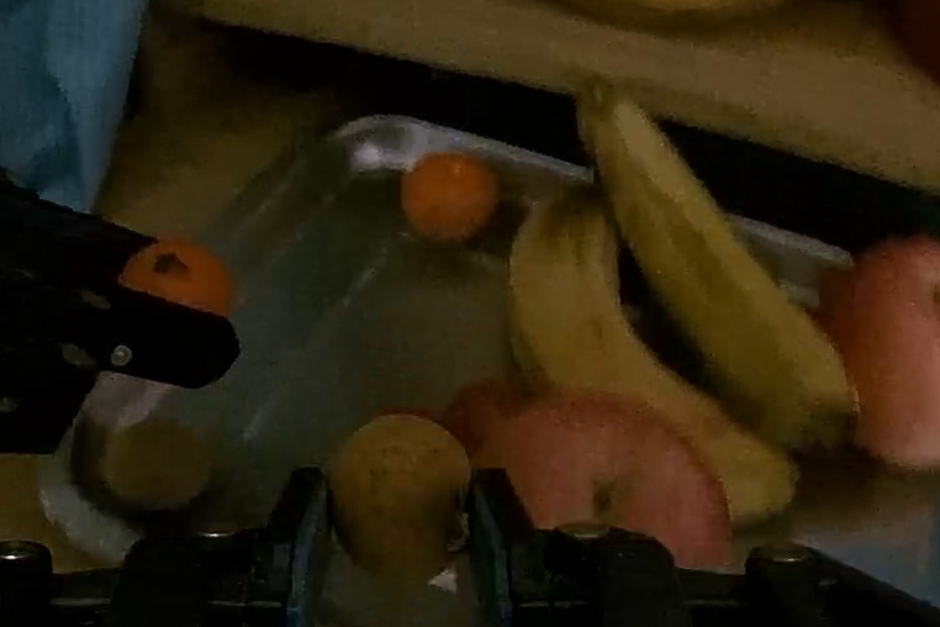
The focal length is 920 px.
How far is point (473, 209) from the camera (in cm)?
30.6
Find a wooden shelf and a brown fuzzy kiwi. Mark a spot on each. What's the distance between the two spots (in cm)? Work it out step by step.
Wooden shelf: pixel (782, 62), depth ≈ 27.9 cm
Brown fuzzy kiwi: pixel (397, 493), depth ≈ 13.5 cm
Gap across the image ≈ 16.2 cm
Depth gap = 27.9 - 13.5 = 14.4 cm
Straight-line distance = √(gap across the image² + depth gap²) = √(16.2² + 14.4²) = 21.7 cm
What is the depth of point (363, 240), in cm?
32.4
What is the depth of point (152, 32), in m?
0.375
